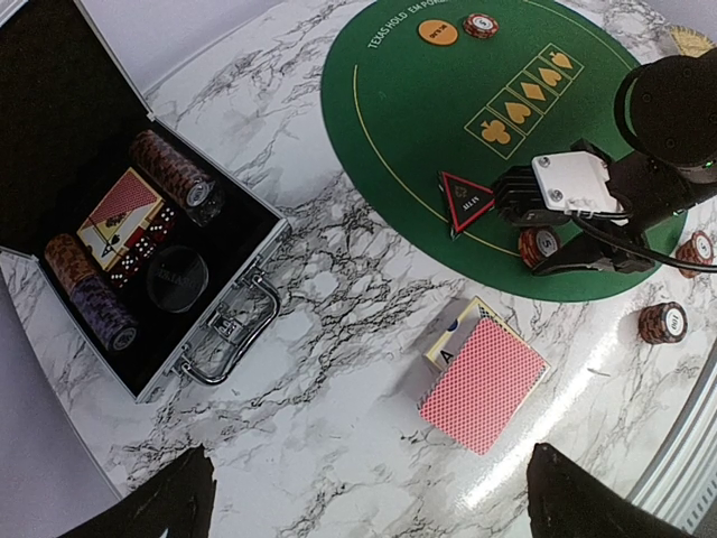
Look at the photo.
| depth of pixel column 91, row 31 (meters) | 0.19 |
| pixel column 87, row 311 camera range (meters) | 0.27 |
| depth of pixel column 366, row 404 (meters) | 0.30 |
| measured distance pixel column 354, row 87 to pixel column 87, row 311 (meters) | 0.35 |
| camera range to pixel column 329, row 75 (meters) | 0.38 |
